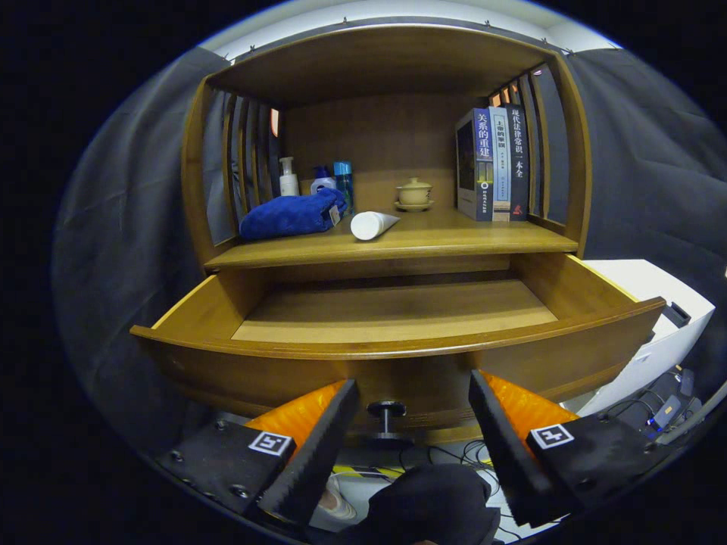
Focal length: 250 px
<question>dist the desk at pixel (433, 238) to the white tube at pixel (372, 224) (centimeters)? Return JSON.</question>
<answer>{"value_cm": 8.3}</answer>
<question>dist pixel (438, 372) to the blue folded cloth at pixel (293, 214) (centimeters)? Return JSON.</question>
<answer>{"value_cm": 36.9}</answer>
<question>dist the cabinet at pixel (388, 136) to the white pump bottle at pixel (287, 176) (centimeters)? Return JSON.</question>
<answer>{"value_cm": 28.0}</answer>
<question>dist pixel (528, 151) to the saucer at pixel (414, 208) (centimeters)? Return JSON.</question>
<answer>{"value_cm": 29.0}</answer>
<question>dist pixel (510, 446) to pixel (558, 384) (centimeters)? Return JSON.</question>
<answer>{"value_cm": 13.4}</answer>
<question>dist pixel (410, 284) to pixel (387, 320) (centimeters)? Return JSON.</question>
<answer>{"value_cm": 13.0}</answer>
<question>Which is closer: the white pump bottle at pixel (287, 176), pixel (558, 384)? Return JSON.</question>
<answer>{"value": "pixel (558, 384)"}</answer>
